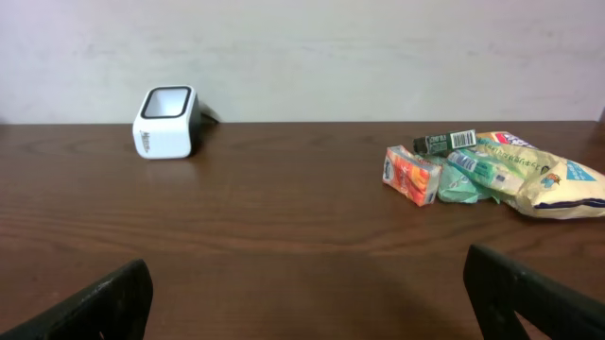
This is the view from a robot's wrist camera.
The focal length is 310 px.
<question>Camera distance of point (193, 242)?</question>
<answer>Somewhere near 33.8 centimeters.</answer>
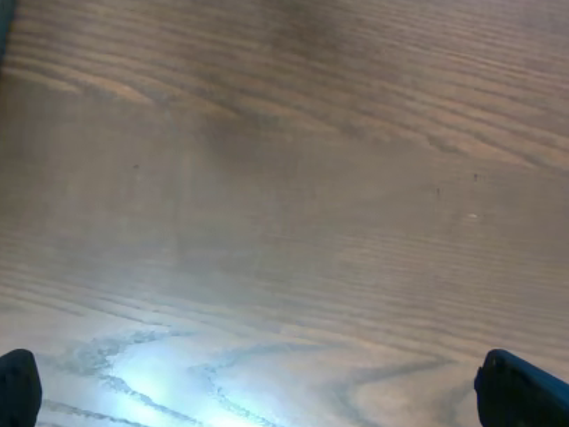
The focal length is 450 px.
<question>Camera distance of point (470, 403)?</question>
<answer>Somewhere near 40.0 centimeters.</answer>
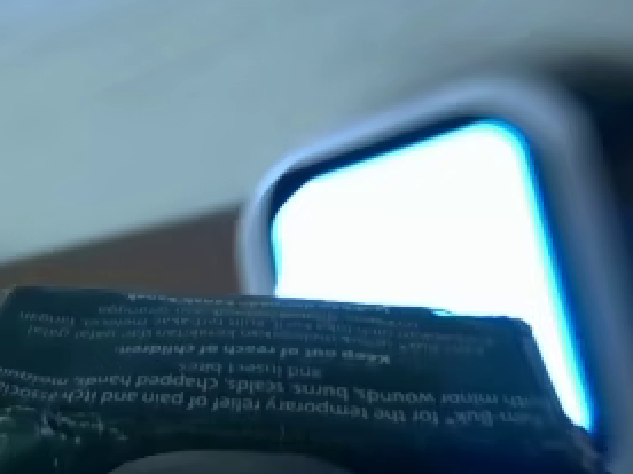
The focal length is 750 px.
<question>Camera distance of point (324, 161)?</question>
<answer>Somewhere near 19.2 centimeters.</answer>
